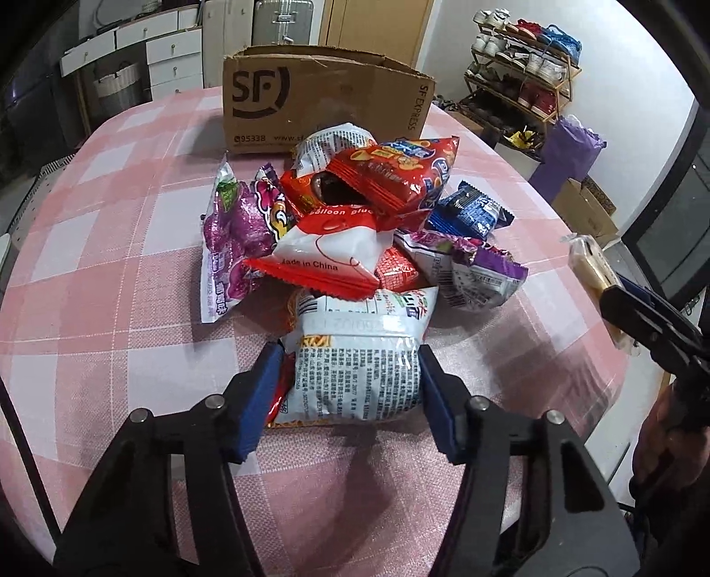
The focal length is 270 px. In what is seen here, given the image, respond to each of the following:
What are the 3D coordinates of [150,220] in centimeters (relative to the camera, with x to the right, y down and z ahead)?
(-20.9, -6.1, 22.7)

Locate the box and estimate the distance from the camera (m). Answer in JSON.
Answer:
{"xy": [320, 107], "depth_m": 0.267}

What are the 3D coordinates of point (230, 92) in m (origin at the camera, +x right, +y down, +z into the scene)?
(-0.130, -0.203, 0.227)

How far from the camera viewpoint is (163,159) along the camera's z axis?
11.55 inches

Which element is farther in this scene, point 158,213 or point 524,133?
point 524,133

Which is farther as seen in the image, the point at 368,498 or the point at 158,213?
the point at 158,213

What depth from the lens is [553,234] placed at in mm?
347

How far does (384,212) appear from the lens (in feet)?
0.570

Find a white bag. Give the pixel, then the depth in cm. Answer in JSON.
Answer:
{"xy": [355, 369], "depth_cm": 11.7}

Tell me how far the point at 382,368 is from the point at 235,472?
4.46 inches

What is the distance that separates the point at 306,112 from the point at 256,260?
0.705 feet

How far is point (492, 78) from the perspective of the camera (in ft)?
4.831

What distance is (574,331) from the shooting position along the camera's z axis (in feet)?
0.783

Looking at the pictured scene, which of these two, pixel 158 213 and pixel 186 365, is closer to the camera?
pixel 186 365

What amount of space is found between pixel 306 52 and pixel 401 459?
52.9cm

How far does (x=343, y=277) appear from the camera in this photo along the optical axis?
13.6cm

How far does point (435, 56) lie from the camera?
7.354 feet

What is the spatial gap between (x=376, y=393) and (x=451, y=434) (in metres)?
0.048

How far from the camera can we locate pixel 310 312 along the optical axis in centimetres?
13.3
